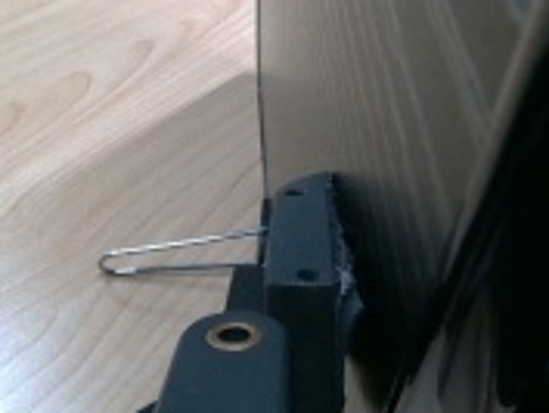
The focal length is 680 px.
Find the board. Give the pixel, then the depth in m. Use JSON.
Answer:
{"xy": [386, 51], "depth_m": 0.085}

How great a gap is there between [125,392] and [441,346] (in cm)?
20.9

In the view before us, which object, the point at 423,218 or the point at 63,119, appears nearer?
the point at 423,218

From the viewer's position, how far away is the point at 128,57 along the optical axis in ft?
1.225

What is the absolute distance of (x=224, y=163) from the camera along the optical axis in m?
0.347

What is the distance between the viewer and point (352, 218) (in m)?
0.106

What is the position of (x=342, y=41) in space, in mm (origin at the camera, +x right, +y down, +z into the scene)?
(13, -30, 123)

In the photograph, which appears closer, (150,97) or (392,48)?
(392,48)

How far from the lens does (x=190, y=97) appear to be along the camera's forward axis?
1.212 feet

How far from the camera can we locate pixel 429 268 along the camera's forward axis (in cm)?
6.7

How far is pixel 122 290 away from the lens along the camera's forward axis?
28.2 centimetres

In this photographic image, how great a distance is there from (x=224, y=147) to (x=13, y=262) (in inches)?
4.88

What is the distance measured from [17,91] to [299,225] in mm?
267

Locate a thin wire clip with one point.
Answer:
(172, 256)

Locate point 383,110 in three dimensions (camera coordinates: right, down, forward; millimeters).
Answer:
(14, -12, 86)

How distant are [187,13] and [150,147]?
0.386ft

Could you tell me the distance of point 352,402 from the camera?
0.097m

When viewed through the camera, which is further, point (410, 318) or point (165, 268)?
point (165, 268)

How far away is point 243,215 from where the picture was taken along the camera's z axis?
12.99 inches
